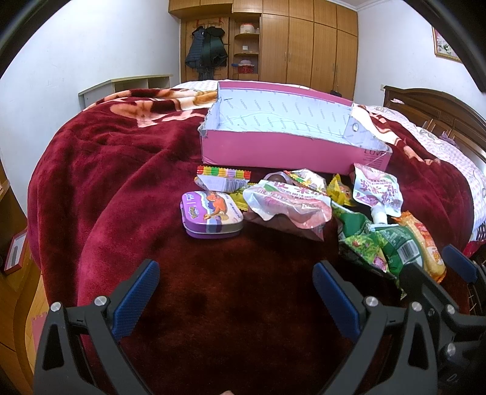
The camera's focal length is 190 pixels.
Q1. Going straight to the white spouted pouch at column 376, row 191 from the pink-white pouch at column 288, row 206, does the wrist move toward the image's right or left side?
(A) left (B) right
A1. B

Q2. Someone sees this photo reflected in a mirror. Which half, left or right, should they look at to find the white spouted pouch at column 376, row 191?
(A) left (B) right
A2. A

